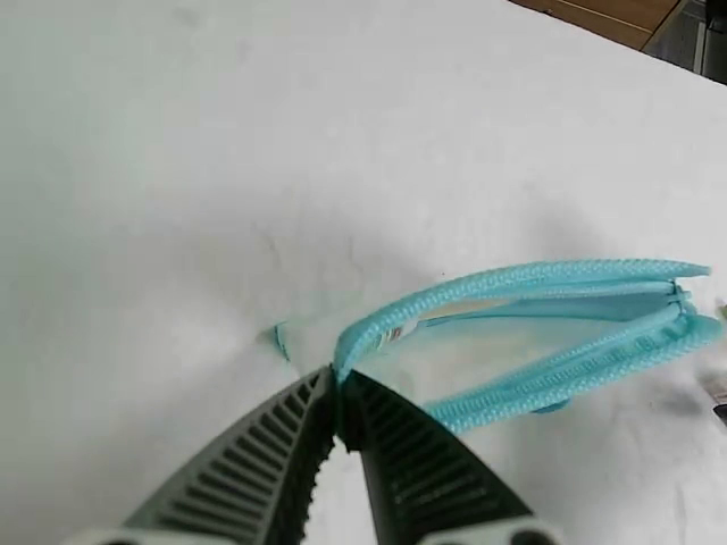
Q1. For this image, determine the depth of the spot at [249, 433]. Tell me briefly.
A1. Around 104 millimetres.

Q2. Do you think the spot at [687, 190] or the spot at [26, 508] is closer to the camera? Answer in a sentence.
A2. It's the spot at [26, 508].

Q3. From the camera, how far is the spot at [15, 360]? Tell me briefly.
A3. Roughly 304 millimetres.

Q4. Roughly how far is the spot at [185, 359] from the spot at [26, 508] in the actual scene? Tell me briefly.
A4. About 111 millimetres apart.

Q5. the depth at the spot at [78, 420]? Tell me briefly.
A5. 296 millimetres from the camera.

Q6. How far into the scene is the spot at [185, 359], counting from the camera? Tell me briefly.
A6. Roughly 316 millimetres.

